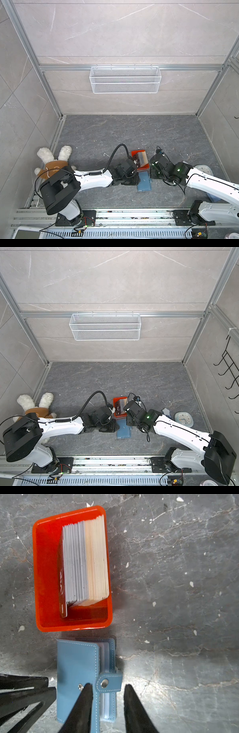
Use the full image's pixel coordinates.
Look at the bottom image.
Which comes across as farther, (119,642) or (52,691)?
(119,642)

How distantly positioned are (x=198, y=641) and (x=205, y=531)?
0.423 ft

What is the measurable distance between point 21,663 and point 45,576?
0.137m

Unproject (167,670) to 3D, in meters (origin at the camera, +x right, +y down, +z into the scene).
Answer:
(0.061, 0.068, 0.177)

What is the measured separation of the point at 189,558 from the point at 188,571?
16 millimetres

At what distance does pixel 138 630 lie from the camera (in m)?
0.183

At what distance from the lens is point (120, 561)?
0.189 meters

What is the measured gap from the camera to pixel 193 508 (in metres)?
0.180

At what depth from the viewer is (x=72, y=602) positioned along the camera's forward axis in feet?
0.505

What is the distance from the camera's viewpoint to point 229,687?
16.9 centimetres

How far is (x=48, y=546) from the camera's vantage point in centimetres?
18.0

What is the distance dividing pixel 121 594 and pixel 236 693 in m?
0.174

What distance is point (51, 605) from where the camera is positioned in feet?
0.582

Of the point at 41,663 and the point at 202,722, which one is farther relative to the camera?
the point at 41,663

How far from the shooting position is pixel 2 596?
21.0 centimetres

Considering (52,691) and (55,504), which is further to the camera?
(55,504)

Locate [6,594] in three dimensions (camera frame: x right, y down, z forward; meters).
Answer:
(-0.191, -0.030, 0.210)
